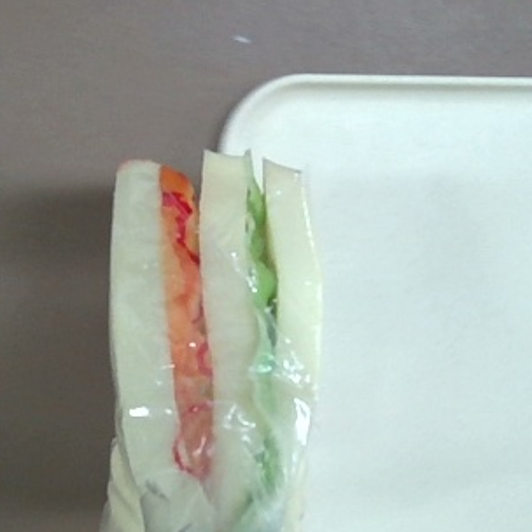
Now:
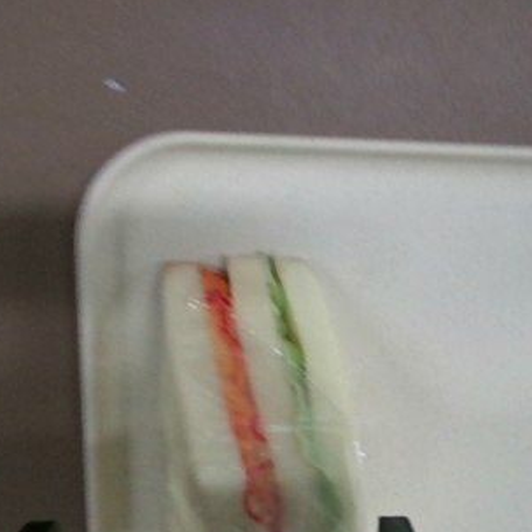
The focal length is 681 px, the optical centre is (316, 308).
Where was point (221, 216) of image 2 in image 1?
[325, 140]
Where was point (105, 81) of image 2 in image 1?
[235, 37]
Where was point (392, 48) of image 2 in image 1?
[455, 2]
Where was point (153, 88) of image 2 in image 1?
[272, 41]
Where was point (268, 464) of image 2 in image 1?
moved
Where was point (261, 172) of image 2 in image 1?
[355, 104]
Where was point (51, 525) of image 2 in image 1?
on the gripper
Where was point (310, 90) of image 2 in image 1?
[392, 38]
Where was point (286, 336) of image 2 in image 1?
moved
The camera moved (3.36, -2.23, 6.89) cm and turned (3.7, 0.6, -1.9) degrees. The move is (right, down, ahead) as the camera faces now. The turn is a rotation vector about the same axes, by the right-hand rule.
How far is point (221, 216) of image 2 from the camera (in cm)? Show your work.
In image 1: (325, 140)
Lens distortion: small
Corrected for the turn = (325, 140) rotated by (-3.7, -0.6, 1.9) degrees = (323, 186)
Parallax in x = 323 - 221 = 102 px
Pixels from centre = 323 - 316 = 7 px
Depth = (focal length × move right - pixels from centre × move ahead) / parallax = (681 × 3.36 - 7 × 6.89) / 102 = (2288.16 - 48.23) / 102 = 2239.93 / 102 = 22.0 cm
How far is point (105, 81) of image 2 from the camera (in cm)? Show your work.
In image 1: (235, 37)
Lens distortion: small
Corrected for the turn = (235, 37) rotated by (-3.7, -0.6, 1.9) degrees = (238, 84)
Parallax in x = 238 - 105 = 133 px
Pixels from centre = 238 - 316 = -78 px
Depth = (focal length × move right - pixels from centre × move ahead) / parallax = (681 × 3.36 - (-78) × 6.89) / 133 = (2288.16 - (-537.42)) / 133 = 2825.58 / 133 = 21.2 cm
